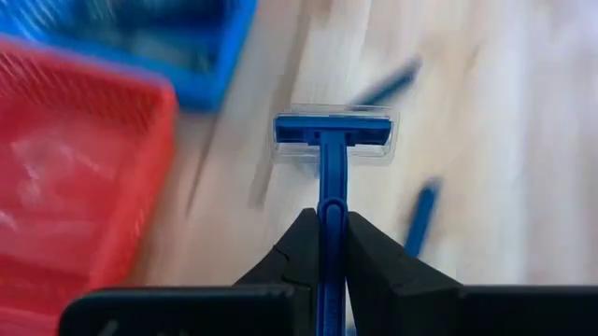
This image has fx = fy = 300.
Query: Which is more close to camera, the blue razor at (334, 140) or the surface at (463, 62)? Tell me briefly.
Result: The blue razor at (334, 140), by the look of it.
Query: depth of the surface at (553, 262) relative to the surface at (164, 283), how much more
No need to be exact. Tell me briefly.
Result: The surface at (553, 262) sits 3 cm further back.
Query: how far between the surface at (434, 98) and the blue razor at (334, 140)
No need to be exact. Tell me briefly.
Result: I'd say 15 cm.
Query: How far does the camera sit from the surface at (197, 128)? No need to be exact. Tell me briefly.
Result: The camera is 19 cm from the surface at (197, 128).
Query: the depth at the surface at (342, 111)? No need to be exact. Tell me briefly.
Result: About 21 cm.
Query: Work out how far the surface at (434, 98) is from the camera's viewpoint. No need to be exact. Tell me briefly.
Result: Roughly 22 cm from the viewpoint.
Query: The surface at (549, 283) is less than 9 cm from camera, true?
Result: No
